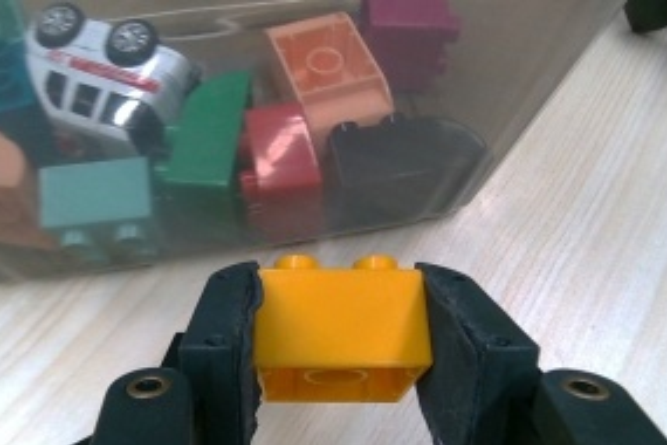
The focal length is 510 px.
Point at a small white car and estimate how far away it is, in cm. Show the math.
Position in the image: (113, 83)
Endpoints: (28, 69), (181, 103)
Apparent size = √((181 − 28)² + (103 − 69)²) = 157 px
True size ≈ 2.8 cm
Distance from the camera = focal length × true size / apparent size = 510 × 2.8 / 157 = 9.1 cm
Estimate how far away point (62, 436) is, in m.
0.153
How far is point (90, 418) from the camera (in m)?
0.156
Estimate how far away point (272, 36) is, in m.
0.093
